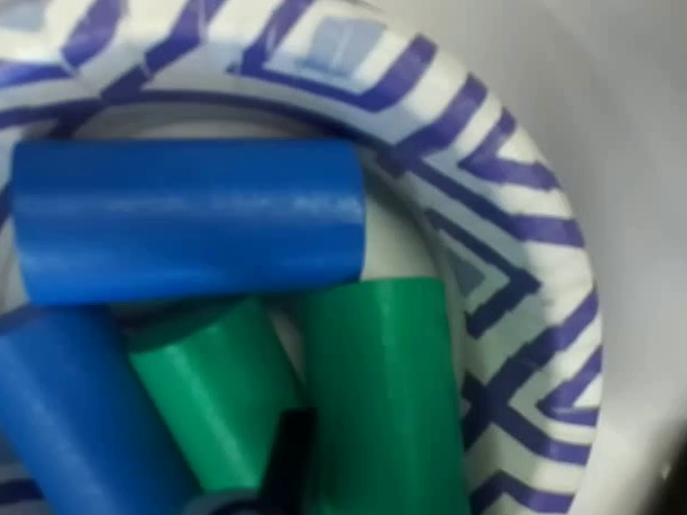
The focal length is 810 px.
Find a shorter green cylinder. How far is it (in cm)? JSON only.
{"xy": [211, 383], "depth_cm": 15.4}
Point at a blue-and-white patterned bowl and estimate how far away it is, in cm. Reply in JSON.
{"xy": [533, 224], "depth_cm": 14.5}
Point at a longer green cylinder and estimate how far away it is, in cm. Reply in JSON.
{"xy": [389, 412], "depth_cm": 15.5}
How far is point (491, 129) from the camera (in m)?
0.137
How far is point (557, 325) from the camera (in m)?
0.152
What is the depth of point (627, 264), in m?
0.192
